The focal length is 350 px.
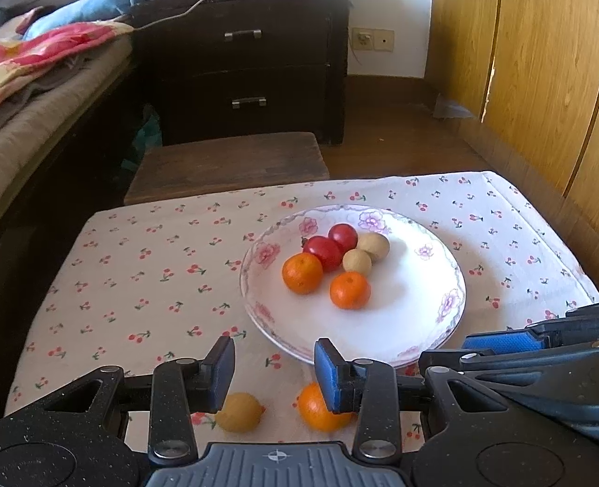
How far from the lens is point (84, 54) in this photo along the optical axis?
1.643 feet

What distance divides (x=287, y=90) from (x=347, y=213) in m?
0.692

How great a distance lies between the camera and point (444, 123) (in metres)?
1.236

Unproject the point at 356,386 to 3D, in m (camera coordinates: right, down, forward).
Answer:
(0.018, 0.043, 0.099)

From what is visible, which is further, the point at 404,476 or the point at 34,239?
the point at 34,239

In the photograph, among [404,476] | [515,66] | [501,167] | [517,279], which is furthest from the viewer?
[501,167]

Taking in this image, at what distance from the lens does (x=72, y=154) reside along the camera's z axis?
0.442 metres

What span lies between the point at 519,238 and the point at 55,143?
0.649 meters

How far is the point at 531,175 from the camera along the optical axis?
80.1cm

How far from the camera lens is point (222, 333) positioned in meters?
0.272

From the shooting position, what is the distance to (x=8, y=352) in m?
0.240

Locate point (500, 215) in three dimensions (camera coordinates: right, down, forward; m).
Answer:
(0.252, -0.038, 0.385)

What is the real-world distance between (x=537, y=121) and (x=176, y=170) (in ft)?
2.892

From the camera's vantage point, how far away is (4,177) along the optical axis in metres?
0.284

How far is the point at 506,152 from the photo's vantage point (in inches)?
35.18

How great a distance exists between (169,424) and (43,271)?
0.391m

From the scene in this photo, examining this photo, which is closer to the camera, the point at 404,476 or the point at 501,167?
the point at 404,476

